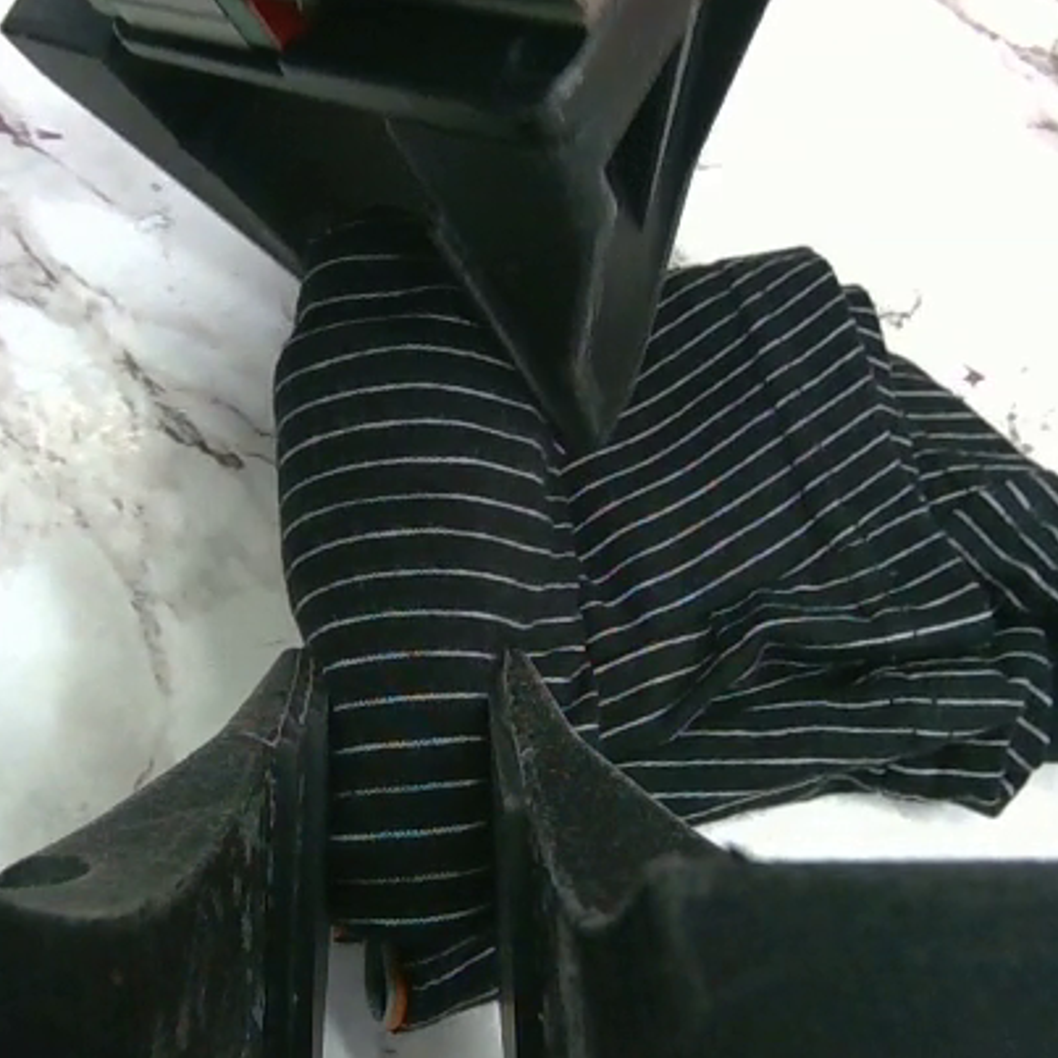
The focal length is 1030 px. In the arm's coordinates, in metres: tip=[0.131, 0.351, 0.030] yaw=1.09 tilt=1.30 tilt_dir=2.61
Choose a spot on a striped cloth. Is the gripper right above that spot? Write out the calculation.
Striped cloth: pixel (807, 589)
Going straight down, the gripper lands at: (416, 680)
Gap right in the picture ≈ 0.063 m
Gap up in the picture ≈ 0.017 m
Picture right, in the arm's axes = (cos(yaw), sin(yaw)) = (cos(1.09), sin(1.09)) = (0.462, 0.887)
Picture up, in the arm's axes = (-sin(yaw), cos(yaw)) = (-0.887, 0.462)
Move = gap right × picture right + gap up × picture up = 0.063 × (0.462, 0.887) + 0.017 × (-0.887, 0.462) = (0.014, 0.064) m
New position = tip + move = (0.131, 0.351) + (0.014, 0.064) = (0.145, 0.415) m
Length of the move = √(0.014² + 0.064²) = 0.066 m
Lined up (within 0.02 m)? 0.066 ≥ 0.02, so no
